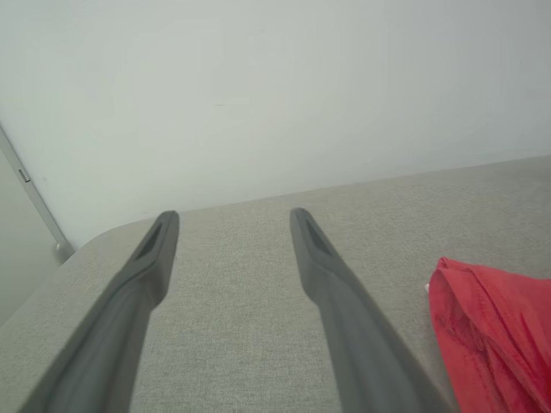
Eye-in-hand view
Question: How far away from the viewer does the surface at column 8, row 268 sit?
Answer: 60.7 cm.

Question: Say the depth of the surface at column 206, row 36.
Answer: 54.2 cm.

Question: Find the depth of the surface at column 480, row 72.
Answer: 58.8 cm.

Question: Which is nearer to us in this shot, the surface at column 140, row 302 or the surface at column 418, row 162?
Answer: The surface at column 140, row 302.

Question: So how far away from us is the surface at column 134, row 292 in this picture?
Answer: 7.5 cm.

